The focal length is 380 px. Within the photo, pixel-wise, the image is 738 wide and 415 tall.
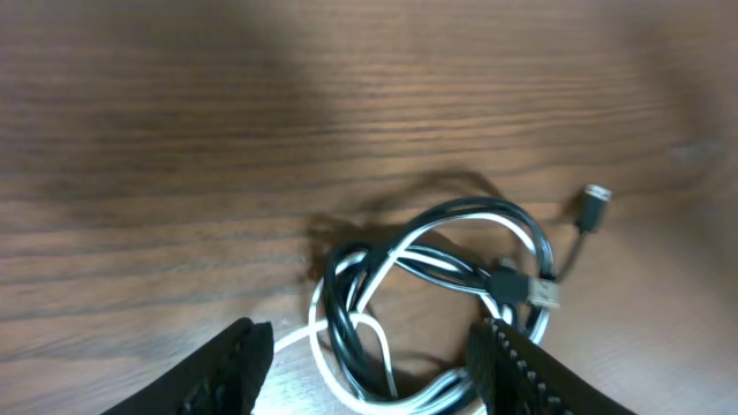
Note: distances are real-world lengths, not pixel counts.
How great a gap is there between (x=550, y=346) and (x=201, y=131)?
0.802 feet

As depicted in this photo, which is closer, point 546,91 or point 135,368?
point 135,368

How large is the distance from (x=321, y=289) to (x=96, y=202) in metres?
0.104

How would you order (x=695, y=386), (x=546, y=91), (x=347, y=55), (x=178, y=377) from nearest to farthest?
(x=178, y=377) → (x=347, y=55) → (x=546, y=91) → (x=695, y=386)

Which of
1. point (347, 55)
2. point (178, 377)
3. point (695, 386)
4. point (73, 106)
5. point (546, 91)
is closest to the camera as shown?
point (178, 377)

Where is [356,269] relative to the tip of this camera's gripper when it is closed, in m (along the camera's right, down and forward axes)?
(-0.006, -0.005, 0.079)

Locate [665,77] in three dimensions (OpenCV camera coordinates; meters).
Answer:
(0.249, -0.110, 0.314)

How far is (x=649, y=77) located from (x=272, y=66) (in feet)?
1.001

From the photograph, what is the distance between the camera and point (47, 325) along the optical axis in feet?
0.475

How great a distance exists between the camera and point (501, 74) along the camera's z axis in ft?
0.796

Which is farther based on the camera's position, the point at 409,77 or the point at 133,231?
the point at 409,77

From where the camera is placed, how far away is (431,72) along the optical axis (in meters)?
0.222

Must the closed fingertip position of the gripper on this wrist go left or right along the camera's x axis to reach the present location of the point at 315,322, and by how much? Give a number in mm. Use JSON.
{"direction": "left", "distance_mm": 26}

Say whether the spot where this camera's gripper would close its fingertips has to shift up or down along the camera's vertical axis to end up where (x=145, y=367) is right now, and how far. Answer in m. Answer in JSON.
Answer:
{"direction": "down", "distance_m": 0.034}

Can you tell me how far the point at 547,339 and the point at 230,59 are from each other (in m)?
0.250

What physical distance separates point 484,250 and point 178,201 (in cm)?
17.0

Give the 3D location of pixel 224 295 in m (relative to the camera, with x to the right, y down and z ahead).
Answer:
(-0.067, 0.040, 0.170)

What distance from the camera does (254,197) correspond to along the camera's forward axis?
0.178m

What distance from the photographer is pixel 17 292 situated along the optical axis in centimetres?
14.2

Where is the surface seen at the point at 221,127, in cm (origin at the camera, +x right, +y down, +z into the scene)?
(-7.0, -3.8, 17.4)

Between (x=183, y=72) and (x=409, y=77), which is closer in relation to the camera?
(x=183, y=72)

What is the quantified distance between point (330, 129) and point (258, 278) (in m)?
0.083

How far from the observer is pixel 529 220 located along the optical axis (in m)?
0.213

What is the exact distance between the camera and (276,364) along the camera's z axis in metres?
0.177

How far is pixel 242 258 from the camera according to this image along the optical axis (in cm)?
17.4

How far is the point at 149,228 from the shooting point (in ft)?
0.526

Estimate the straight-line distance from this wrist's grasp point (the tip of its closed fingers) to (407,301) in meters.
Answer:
0.114
